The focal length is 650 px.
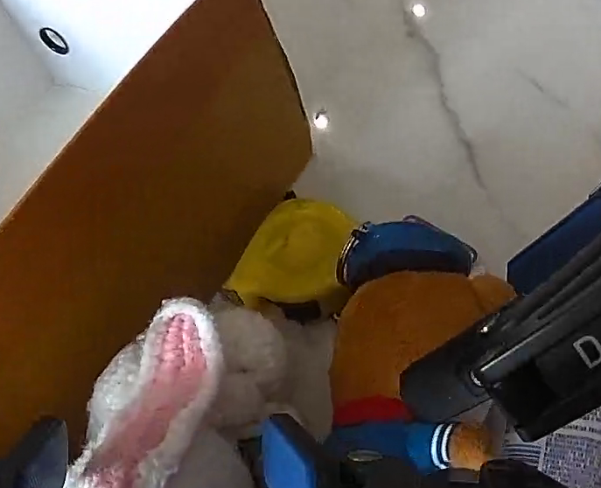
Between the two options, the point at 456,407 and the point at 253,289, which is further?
the point at 253,289

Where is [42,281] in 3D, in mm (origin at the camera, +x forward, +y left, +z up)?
(209, 87, -12)

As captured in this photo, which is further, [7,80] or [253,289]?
[7,80]

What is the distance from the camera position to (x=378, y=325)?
20.4 centimetres

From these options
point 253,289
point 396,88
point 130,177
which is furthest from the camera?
point 396,88

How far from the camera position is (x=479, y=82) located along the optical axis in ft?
1.102

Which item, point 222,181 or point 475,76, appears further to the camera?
point 475,76

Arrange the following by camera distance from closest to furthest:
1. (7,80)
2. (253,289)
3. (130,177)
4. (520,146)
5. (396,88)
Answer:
(130,177) < (253,289) < (520,146) < (396,88) < (7,80)

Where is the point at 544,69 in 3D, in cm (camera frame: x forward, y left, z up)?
(33.0, -13.6, 9.4)

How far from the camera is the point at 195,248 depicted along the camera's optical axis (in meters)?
0.276

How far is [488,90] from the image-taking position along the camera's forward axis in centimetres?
33.1

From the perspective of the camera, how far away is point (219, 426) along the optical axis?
178mm

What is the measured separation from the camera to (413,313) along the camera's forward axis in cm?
20.2

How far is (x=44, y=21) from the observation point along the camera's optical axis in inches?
14.41

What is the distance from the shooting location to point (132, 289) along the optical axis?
0.250 metres

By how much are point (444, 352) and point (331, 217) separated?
0.120m

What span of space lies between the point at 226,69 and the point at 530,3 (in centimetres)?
21.7

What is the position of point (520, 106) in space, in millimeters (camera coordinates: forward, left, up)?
(319, -115, 70)

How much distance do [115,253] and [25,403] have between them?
6.6 centimetres

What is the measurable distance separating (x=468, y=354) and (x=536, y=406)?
0.045m

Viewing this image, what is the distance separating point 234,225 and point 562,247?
0.150 metres

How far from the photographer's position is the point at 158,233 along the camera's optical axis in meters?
0.252
